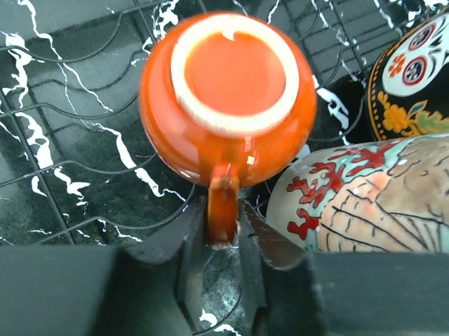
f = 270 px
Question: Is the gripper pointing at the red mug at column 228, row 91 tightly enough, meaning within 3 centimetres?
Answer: no

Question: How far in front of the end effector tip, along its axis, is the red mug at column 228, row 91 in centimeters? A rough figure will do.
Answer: around 1 centimetre

